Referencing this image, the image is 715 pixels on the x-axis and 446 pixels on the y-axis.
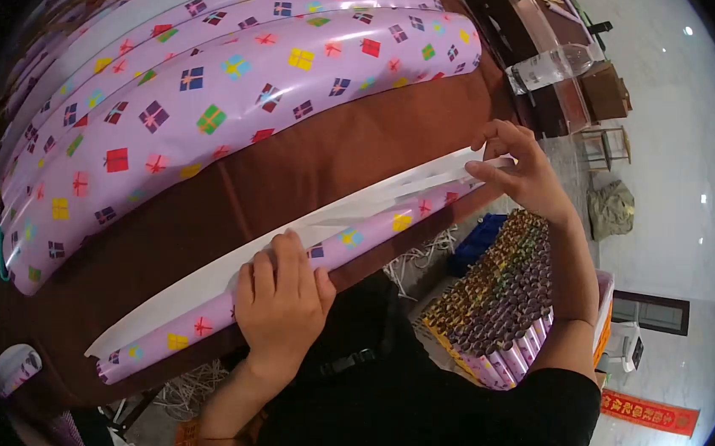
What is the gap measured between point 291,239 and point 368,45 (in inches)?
8.33

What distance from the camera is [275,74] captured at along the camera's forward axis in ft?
0.63

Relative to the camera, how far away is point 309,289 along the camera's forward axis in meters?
0.22

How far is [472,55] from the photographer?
1.037 ft

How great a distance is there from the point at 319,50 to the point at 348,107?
83mm

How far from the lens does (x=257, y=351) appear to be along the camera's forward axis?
0.21m

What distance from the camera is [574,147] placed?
2.14m

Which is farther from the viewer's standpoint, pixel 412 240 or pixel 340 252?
pixel 412 240

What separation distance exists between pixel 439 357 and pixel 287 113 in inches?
40.78

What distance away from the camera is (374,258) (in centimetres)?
29.2

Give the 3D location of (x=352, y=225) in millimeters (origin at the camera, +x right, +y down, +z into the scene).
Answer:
(-5, 3, 265)

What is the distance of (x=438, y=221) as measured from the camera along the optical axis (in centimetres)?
33.2

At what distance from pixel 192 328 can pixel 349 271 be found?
17.8 centimetres

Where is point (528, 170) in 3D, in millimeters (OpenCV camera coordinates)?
(164, -52, 208)

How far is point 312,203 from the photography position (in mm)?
269

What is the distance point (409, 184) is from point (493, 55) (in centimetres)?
39.9

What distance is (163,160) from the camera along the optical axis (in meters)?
0.17

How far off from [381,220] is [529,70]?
16.63 inches

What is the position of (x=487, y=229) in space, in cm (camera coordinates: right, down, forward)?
(79.2, 3.2, 144.5)
